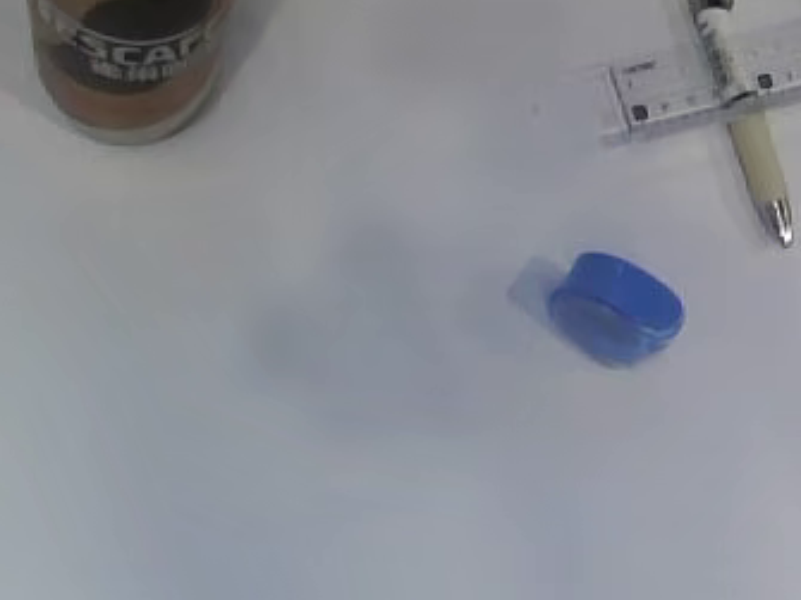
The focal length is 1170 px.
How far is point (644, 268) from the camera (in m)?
0.407
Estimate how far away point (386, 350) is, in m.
0.386
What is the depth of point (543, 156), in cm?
40.8
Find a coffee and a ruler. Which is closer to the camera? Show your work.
Coffee: pixel (125, 5), depth ≈ 30.5 cm
Ruler: pixel (656, 94), depth ≈ 41.3 cm
Depths: 30.5 < 41.3
Closer: coffee
